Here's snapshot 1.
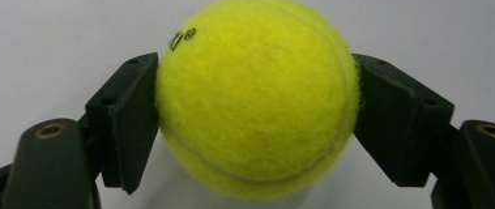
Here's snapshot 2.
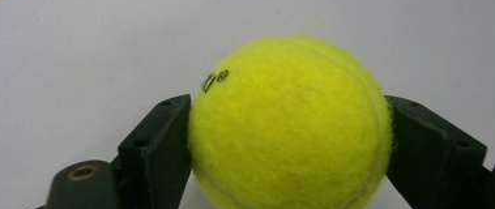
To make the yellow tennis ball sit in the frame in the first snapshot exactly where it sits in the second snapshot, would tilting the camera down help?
No.

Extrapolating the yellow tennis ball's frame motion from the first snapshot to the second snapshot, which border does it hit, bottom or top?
Bottom.

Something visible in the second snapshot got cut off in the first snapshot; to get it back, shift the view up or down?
Up.

